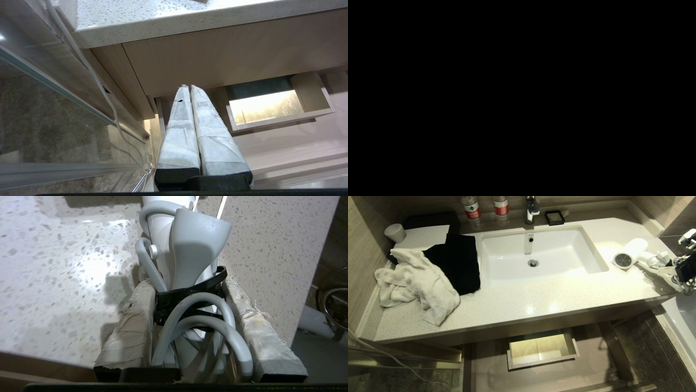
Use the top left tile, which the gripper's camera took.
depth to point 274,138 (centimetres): 74.8
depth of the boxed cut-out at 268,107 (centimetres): 82.4
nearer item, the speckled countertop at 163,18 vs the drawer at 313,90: speckled countertop
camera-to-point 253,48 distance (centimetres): 40.8
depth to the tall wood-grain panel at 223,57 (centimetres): 42.5
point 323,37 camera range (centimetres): 41.6
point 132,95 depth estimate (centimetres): 54.9
